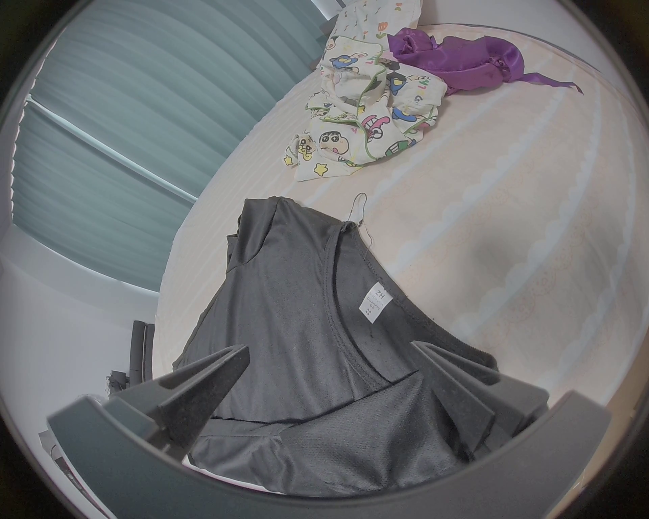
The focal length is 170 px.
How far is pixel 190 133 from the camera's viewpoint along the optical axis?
2.983ft

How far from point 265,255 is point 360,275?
0.509 feet

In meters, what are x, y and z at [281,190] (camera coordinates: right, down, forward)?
(-0.080, -0.130, 0.310)

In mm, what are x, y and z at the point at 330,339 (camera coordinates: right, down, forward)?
(6, 74, 157)

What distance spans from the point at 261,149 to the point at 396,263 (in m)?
0.592

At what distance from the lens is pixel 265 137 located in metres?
0.565

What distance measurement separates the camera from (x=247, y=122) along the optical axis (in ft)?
3.418

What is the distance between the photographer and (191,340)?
0.330 metres

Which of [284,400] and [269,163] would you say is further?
[269,163]

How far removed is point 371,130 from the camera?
0.173 meters

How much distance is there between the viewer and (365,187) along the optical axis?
0.199 metres

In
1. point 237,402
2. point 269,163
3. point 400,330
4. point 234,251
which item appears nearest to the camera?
point 400,330

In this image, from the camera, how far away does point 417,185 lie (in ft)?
0.530

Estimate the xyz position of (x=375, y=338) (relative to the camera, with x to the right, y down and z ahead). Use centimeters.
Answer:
(4.3, 6.6, 13.8)

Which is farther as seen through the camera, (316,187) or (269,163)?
(269,163)

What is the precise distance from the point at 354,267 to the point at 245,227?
9.10 inches

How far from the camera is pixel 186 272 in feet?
1.811

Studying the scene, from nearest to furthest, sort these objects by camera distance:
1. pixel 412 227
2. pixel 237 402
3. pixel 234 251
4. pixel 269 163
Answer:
pixel 412 227 < pixel 237 402 < pixel 234 251 < pixel 269 163

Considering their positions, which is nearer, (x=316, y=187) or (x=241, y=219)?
(x=316, y=187)

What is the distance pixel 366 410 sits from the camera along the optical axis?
11.1 cm

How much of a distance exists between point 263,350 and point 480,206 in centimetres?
27.8

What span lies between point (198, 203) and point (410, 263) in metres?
1.227

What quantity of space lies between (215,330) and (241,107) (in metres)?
1.457
